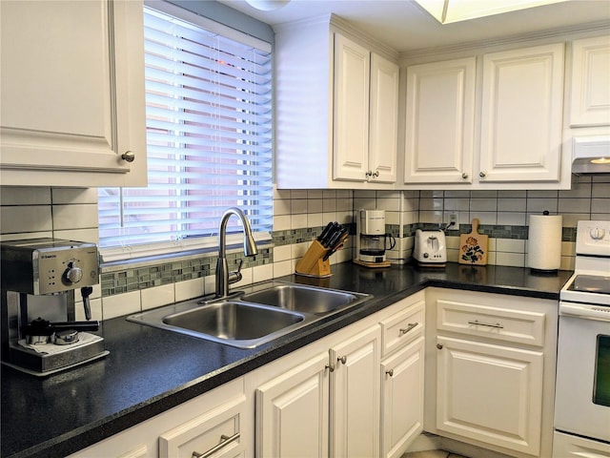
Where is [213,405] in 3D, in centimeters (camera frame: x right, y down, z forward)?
(-23, 44, 121)

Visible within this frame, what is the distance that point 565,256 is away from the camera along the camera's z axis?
264 centimetres

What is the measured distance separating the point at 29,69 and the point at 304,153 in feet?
4.54

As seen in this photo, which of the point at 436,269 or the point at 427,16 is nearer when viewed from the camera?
the point at 427,16

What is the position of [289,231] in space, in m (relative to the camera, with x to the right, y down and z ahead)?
(-0.08, 0.01, 2.49)

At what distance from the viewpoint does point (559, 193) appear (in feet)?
8.70

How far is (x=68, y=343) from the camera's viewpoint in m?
1.23

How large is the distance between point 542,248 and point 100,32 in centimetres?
231

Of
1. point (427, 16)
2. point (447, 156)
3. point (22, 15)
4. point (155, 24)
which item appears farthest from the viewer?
point (447, 156)

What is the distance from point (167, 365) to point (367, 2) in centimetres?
164

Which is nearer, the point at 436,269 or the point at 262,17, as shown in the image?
the point at 262,17

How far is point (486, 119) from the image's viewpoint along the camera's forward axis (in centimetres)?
255

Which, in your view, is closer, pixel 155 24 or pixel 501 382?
pixel 155 24

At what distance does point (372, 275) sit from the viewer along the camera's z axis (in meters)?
2.53

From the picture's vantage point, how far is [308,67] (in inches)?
88.4

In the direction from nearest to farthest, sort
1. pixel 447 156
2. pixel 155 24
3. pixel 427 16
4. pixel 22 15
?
pixel 22 15, pixel 155 24, pixel 427 16, pixel 447 156

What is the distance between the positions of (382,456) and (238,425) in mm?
1017

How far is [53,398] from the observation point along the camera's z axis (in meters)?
1.04

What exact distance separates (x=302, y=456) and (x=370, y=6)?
178cm

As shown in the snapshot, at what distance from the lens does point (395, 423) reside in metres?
2.16

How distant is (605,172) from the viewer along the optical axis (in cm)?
241

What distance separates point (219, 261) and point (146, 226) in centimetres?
31

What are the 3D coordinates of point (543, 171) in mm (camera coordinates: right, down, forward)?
(1201, -290, 2424)
